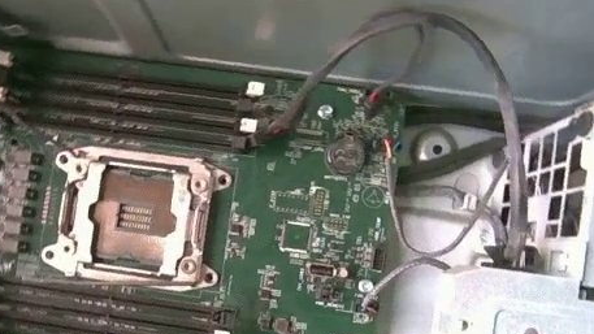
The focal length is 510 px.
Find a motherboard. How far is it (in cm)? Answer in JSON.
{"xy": [105, 265], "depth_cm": 28.9}
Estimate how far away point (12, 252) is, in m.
0.297
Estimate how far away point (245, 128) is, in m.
0.276
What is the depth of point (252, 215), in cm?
29.2
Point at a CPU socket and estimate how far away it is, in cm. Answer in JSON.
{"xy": [134, 207], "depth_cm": 29.3}
